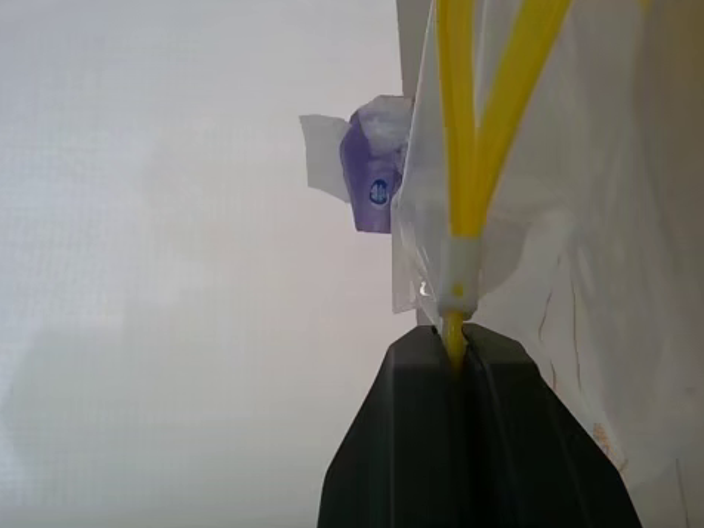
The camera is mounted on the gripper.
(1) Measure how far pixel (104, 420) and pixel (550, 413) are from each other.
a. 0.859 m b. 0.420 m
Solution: a
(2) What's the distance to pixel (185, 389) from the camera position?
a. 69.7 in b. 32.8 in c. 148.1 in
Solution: b
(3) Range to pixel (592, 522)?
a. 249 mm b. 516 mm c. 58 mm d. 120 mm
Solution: c
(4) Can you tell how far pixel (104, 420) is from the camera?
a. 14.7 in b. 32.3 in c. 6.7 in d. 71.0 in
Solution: b
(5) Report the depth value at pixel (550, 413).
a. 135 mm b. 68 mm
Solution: b
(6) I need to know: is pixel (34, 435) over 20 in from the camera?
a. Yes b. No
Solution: a
